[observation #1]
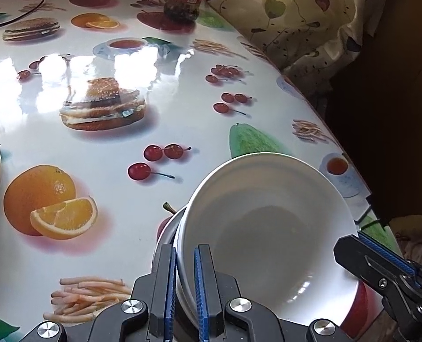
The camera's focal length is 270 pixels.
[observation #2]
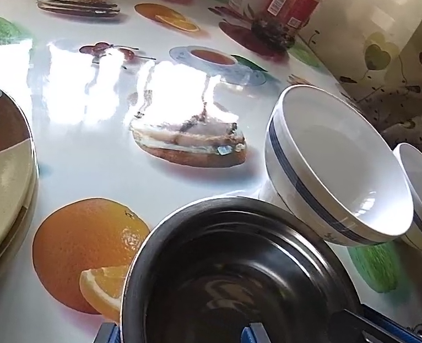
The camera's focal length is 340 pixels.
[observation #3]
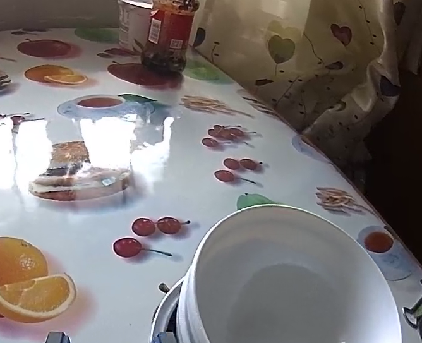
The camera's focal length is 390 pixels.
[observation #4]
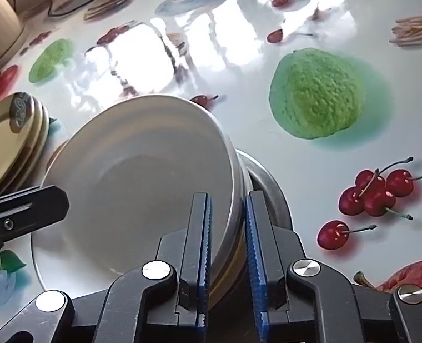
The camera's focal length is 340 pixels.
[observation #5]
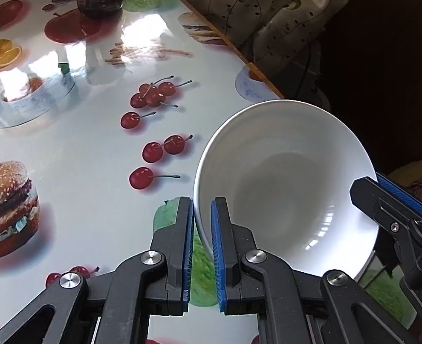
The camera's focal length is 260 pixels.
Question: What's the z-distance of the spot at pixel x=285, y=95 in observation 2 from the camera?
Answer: 0.194 m or so.

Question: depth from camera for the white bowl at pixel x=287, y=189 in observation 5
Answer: Looks like 0.169 m.

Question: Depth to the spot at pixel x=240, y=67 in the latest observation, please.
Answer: The depth is 0.281 m.

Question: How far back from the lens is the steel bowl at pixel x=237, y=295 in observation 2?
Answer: It's 0.164 m away.

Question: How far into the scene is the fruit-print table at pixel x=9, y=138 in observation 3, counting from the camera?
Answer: I'd estimate 0.327 m.

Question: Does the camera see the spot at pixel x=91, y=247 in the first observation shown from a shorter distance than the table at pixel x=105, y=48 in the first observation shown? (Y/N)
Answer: Y

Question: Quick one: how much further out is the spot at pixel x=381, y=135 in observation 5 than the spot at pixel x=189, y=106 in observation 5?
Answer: It's 0.536 m deeper.

